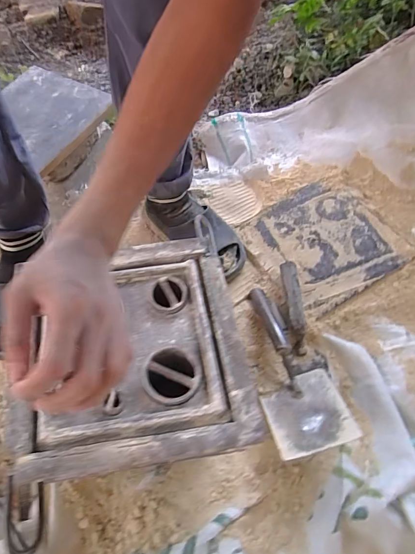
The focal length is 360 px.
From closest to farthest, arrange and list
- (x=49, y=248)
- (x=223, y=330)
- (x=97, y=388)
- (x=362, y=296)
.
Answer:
1. (x=97, y=388)
2. (x=49, y=248)
3. (x=223, y=330)
4. (x=362, y=296)

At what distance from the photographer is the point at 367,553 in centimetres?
47.6

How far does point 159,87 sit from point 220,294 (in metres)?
0.23

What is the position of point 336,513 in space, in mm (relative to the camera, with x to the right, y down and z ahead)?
(163, 309, 476)

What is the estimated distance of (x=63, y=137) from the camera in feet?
2.08

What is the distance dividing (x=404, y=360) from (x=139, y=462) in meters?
0.45

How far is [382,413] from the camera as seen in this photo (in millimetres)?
549

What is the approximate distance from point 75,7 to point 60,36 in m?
0.09

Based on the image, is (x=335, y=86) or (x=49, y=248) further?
(x=335, y=86)

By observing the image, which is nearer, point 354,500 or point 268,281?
point 354,500

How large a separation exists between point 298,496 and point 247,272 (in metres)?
0.36

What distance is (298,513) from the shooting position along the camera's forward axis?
49.8cm

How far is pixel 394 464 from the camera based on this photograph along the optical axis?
0.50 m

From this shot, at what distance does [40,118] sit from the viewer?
663mm

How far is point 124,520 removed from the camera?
0.48 m

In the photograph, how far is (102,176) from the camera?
0.28 metres

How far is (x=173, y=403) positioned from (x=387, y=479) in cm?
33.6

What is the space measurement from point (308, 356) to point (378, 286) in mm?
174

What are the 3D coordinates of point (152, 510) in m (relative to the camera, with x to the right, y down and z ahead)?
(-0.078, 0.322, 0.474)

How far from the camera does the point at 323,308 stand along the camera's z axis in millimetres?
628

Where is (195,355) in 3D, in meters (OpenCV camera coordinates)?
(-0.016, 0.086, 0.385)

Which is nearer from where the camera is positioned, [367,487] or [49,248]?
[49,248]

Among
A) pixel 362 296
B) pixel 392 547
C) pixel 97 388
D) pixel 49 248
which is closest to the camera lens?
pixel 97 388
